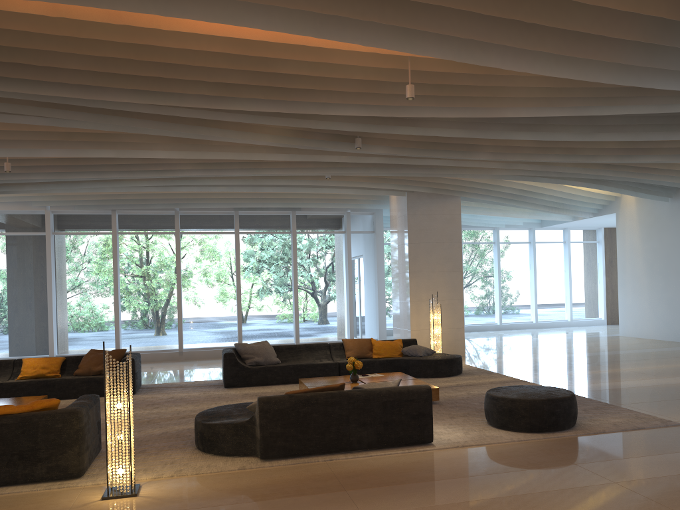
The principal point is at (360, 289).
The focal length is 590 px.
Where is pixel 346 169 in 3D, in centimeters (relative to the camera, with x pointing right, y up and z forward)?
(-24, 202, 991)

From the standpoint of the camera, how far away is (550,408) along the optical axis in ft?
19.6

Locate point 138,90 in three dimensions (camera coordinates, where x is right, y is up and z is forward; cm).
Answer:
(-226, 202, 600)

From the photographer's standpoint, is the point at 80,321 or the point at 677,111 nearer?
the point at 677,111

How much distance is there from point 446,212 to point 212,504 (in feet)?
31.6

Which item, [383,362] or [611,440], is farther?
[383,362]

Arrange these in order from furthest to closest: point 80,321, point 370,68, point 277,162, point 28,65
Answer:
point 80,321 > point 277,162 > point 370,68 > point 28,65

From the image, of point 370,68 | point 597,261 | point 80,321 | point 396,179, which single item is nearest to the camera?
point 370,68

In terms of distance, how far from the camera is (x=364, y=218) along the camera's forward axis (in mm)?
15156

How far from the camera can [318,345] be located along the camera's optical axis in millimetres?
10511

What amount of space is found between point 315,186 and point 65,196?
5.64 meters

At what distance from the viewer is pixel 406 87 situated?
6.09 metres

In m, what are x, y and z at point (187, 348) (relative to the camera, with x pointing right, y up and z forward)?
(-4.10, -1.42, 13.97)

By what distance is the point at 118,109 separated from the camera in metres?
6.69

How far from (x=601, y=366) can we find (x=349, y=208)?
23.3 ft

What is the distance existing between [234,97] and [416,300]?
7.22 meters

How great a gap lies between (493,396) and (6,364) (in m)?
7.58

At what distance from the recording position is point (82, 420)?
196 inches

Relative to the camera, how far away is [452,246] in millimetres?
12887

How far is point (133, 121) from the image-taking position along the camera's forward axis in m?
6.82

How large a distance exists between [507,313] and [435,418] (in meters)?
14.2

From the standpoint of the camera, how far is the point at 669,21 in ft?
17.5

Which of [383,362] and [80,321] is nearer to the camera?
[383,362]
